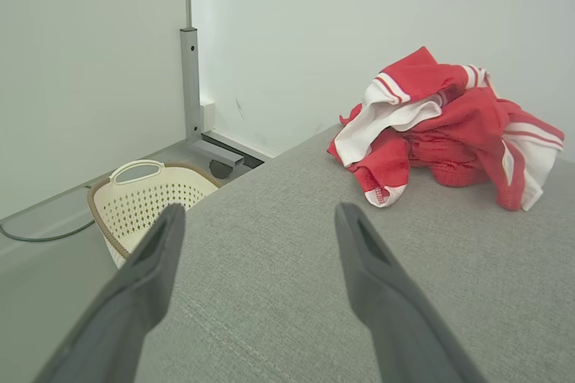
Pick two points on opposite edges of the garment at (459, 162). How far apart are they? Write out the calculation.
Physical size ~ 18.8 cm
Edge pixels: (366, 87), (519, 210)
Size in the image = sqrt((519 - 366)**2 + (210 - 87)**2) = 196 px
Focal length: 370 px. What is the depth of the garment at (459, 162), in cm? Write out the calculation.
Depth = focal length * physical size / size in the image = 370 * 18.8 / 196 = 35.5 cm
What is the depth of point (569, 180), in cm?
39.8
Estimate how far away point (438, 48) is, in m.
0.671
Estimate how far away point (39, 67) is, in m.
0.660
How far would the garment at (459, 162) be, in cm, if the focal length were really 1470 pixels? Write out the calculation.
Depth = focal length * physical size / size in the image = 1470 * 18.8 / 196 = 141.0 cm
